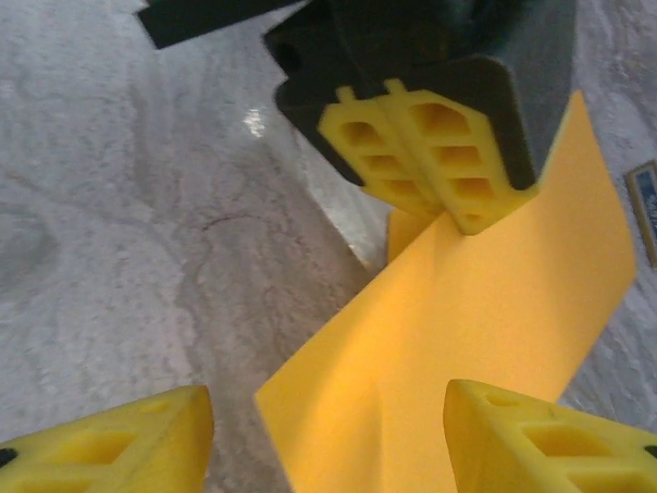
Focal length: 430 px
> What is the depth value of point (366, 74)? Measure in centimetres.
7.6
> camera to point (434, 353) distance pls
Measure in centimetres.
12.0
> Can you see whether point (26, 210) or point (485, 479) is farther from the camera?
point (26, 210)
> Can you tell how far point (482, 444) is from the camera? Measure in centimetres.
7.5
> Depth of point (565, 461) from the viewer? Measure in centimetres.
6.0
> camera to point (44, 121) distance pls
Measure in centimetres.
13.1
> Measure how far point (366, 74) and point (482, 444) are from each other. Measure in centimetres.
6.9
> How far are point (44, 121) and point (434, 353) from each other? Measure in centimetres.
13.9
